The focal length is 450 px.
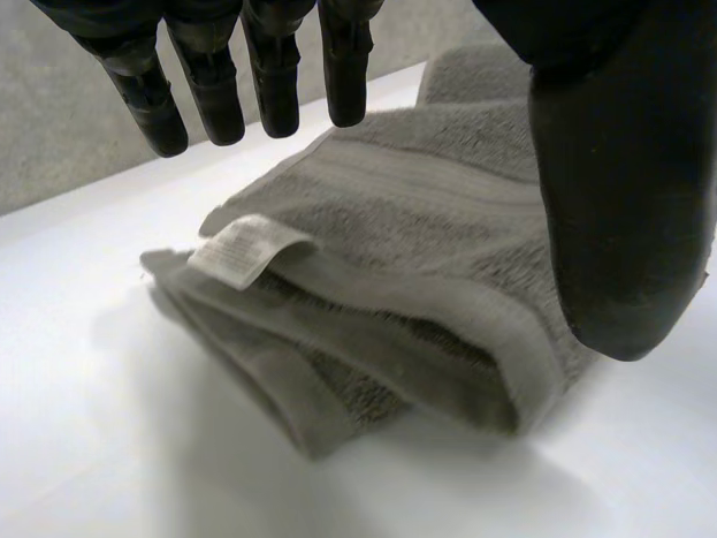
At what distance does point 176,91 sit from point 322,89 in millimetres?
245

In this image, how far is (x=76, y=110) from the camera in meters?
0.582

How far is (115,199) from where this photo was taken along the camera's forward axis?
51.4 centimetres

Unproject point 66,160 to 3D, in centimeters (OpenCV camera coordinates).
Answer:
(-38.4, -14.2, 59.3)

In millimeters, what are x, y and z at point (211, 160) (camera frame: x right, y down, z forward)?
(-192, -141, 589)

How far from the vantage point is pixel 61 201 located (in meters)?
0.558

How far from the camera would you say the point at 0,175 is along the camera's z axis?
0.557m

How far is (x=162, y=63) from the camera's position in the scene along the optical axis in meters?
0.625

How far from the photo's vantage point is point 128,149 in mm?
632

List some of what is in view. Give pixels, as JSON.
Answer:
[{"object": "small white label", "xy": [239, 248]}]

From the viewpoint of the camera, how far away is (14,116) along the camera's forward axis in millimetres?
548

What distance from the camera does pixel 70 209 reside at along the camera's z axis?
51.8cm

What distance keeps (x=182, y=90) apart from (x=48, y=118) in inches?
6.80
